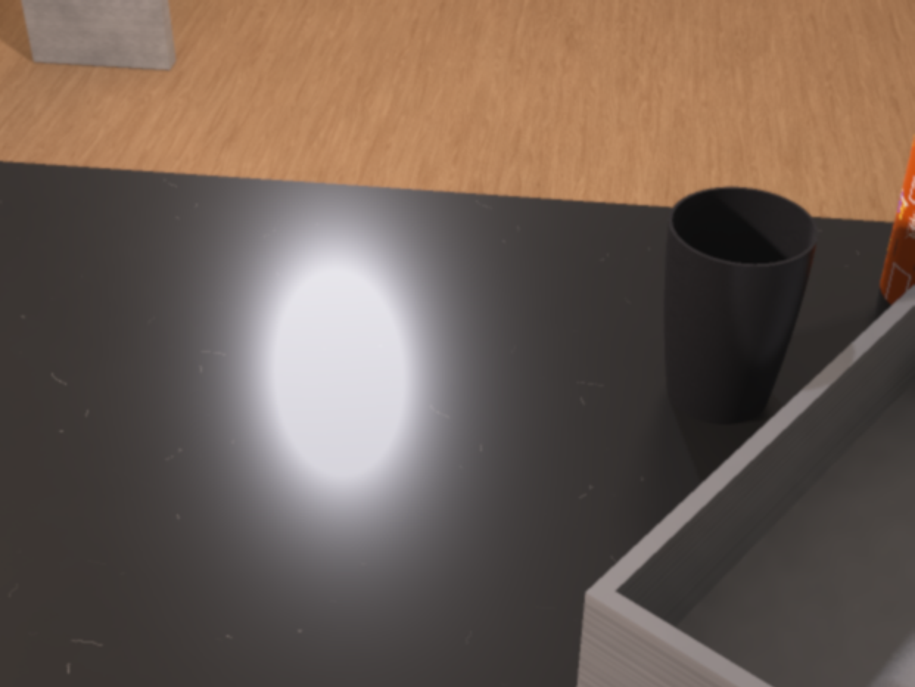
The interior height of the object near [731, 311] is 8.2 centimeters.
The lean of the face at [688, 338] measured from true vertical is 5°.
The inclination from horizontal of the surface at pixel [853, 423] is 90°.
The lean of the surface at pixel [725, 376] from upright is 6°.
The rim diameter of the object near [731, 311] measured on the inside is 5.9 centimeters.
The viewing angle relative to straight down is 53°.
